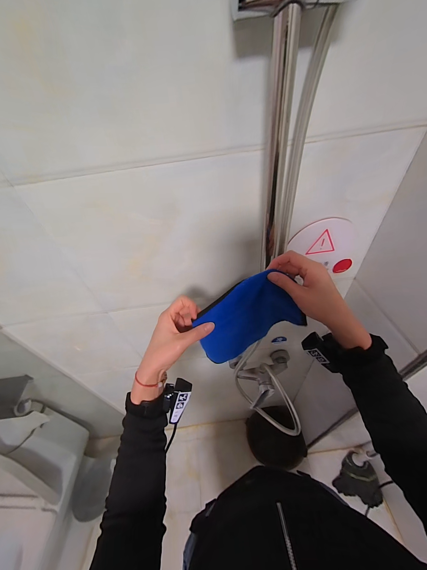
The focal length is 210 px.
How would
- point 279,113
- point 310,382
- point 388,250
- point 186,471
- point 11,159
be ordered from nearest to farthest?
point 279,113 < point 11,159 < point 388,250 < point 310,382 < point 186,471

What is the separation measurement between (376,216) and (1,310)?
0.793 metres

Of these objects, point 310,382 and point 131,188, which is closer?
point 131,188

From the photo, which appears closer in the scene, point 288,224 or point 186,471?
point 288,224

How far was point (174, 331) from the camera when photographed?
327mm

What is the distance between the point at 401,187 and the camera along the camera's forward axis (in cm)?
35.3

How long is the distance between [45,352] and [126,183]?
1.767 ft

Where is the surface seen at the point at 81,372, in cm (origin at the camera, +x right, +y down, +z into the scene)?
(-42.2, 27.9, 68.7)

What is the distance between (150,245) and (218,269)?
0.148 metres

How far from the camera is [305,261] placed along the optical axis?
299mm

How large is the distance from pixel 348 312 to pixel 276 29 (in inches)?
12.34

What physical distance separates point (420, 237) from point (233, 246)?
295 mm

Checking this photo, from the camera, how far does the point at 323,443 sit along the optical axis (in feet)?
3.486

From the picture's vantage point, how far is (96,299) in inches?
18.77

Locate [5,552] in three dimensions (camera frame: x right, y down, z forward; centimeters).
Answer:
(-74.3, 95.3, 76.4)

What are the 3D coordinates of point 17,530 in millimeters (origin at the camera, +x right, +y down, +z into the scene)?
(-744, 930, 813)

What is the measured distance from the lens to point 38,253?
1.289ft

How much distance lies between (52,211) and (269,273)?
1.188ft

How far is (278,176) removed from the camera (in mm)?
285

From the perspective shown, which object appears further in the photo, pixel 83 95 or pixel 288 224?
pixel 288 224

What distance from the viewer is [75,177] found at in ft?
1.034

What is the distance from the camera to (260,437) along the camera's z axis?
46.91 inches

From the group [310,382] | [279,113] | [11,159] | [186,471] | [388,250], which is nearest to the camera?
[279,113]
